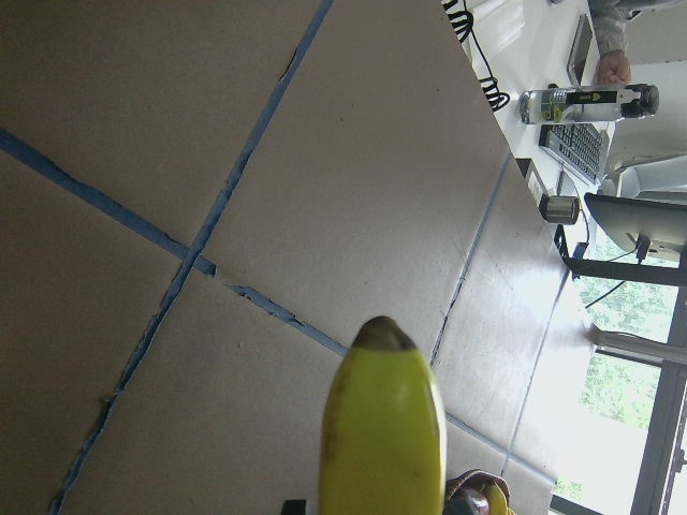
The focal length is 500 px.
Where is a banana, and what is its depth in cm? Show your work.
Location: (382, 458)
Edge pixels: (324, 415), (443, 415)
Span in pixels = 443 - 324 = 119 px
Actual span ~ 3.2 cm
Distance = focal length * actual span / span in pixels = 500 * 3.2 / 119 = 13.4 cm
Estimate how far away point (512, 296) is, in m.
0.84
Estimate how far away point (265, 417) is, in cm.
44.2
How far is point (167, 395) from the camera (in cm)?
36.5
